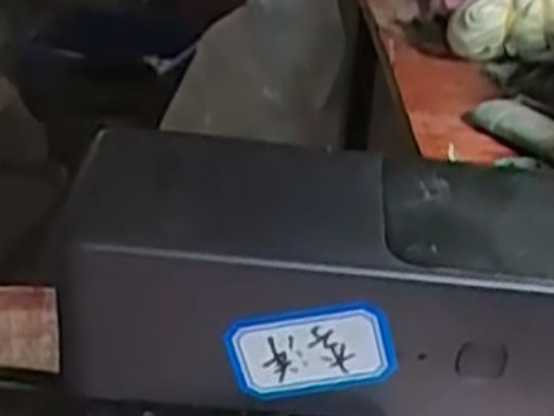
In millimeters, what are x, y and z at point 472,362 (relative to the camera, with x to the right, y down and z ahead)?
(45, 36, 230)

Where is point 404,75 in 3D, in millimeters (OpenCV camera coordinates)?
(79, -82, 621)

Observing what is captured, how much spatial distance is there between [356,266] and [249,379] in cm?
4.1

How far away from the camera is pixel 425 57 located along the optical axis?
64.7 cm

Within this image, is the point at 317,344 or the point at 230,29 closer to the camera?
the point at 317,344

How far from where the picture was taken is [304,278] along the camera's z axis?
0.724 ft

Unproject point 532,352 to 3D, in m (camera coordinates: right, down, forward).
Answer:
(0.059, 0.034, 0.228)

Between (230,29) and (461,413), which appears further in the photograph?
(230,29)

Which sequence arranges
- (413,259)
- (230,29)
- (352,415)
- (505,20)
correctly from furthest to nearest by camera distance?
(230,29) > (505,20) > (352,415) > (413,259)

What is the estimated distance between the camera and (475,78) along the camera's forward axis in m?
0.624

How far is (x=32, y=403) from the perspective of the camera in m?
0.297

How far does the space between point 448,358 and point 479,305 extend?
0.016 meters

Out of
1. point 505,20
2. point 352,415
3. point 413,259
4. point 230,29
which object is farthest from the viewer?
point 230,29

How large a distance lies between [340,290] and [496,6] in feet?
1.407

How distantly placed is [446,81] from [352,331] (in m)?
0.415

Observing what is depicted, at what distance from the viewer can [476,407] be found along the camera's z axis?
0.238 metres

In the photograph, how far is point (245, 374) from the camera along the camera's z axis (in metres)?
0.237

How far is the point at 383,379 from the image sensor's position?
0.770ft

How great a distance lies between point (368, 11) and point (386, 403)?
20.61 inches

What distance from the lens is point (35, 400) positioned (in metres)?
0.298

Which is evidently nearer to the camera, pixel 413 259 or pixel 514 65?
pixel 413 259

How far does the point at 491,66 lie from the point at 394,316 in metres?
0.435

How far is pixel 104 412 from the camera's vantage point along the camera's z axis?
24.4 cm
